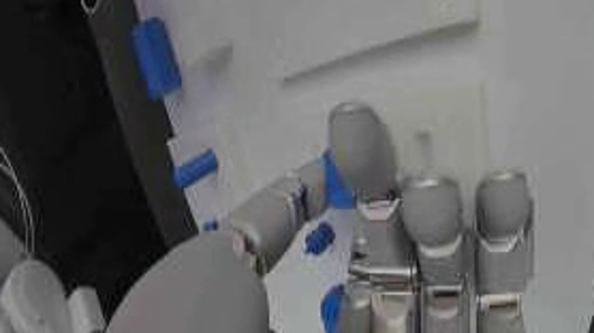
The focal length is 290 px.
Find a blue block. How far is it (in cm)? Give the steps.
Position in the image: (157, 58)
Edges: (144, 23), (167, 92)
Size in the image = √((167 - 144)² + (92 - 23)²) = 73 px
Real size ≈ 5.7 cm
Depth = focal length × real size / size in the image = 290 × 5.7 / 73 = 22.6 cm
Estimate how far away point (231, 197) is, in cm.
24.1
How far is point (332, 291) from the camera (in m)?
0.205
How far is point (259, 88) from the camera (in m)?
0.178
